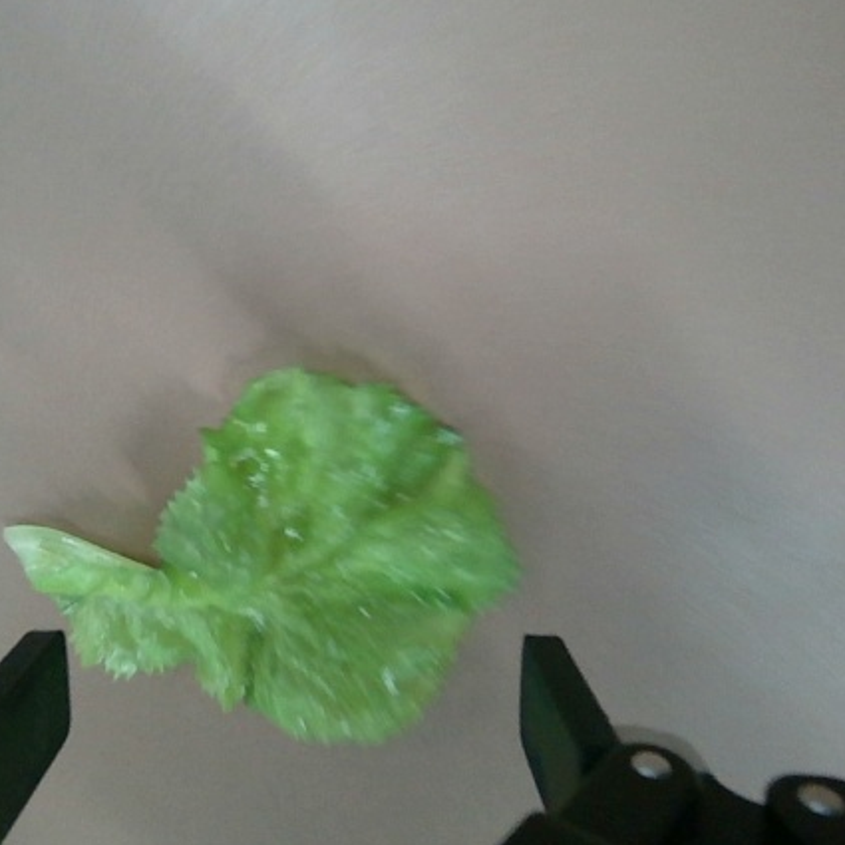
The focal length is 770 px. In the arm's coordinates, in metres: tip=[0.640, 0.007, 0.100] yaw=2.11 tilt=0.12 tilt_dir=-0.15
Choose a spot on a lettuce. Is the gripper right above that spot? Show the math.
Lettuce: at (325, 547)
Going straight down, the gripper lands at: (333, 522)
Error right in the image ≈ -0.003 m
Error up in the image ≈ -0.009 m
Image right, in the arm's axes = (cos(yaw), sin(yaw)) = (cos(2.11), sin(2.11)) = (-0.513, 0.858)
Image up, in the arm's axes = (-sin(yaw), cos(yaw)) = (-0.858, -0.513)
Move = error right · image right + error up · image up = -0.003 · (-0.513, 0.858) + (-0.009) · (-0.858, -0.513) = (0.009, 0.002) m
New position = tip + move = (0.640, 0.007) + (0.009, 0.002) = (0.649, 0.009) m
Distance to move = √(0.009² + 0.002²) = 0.009 m
Lined up (within 0.02 m)? 0.009 < 0.02, so yes
